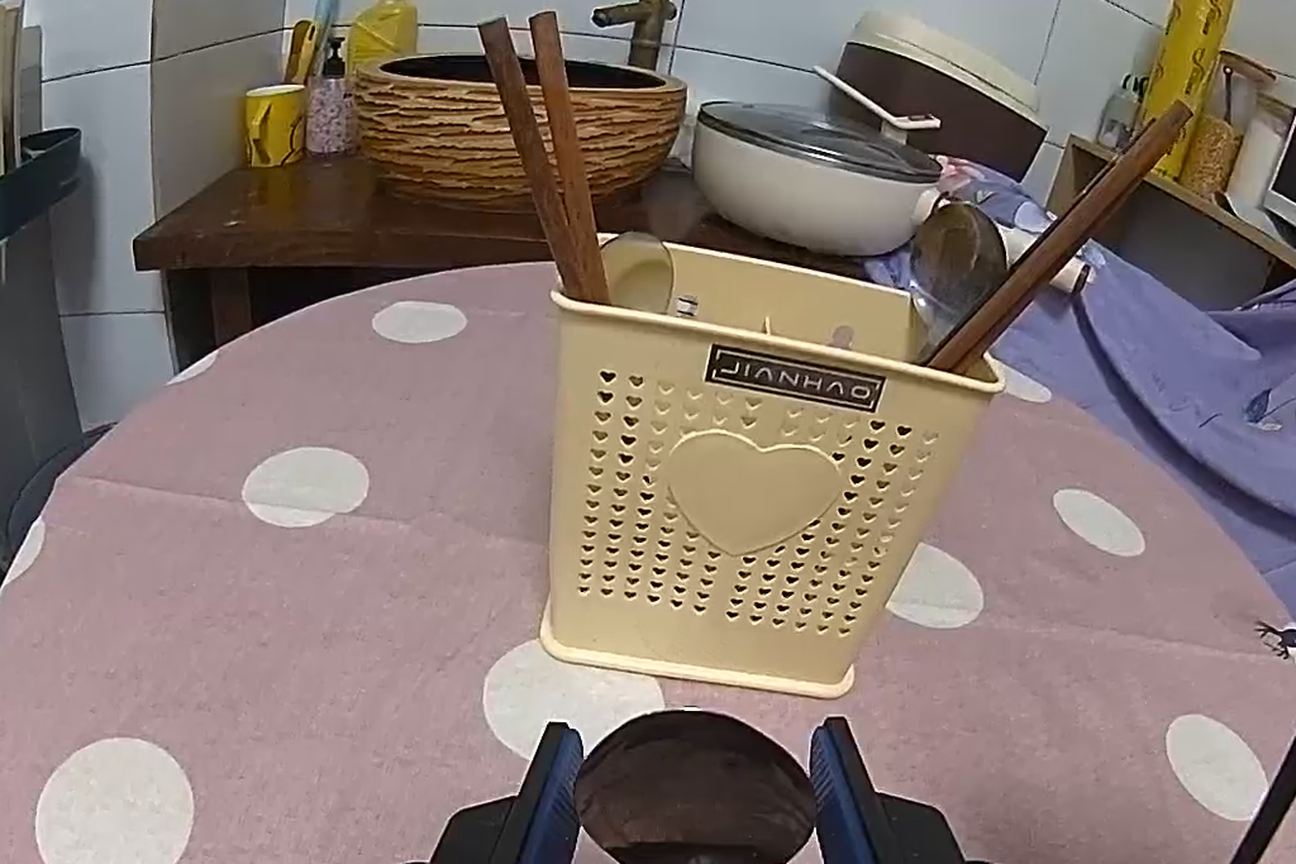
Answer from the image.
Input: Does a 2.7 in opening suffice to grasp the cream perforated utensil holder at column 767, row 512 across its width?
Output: no
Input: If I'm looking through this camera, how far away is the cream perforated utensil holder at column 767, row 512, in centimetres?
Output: 26.4 cm
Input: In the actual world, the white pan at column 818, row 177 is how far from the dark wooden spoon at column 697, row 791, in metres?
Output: 0.729 m
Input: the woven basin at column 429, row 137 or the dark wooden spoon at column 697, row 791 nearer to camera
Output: the dark wooden spoon
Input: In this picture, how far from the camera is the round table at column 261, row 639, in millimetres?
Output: 289 mm
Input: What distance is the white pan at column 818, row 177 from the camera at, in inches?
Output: 28.2 in
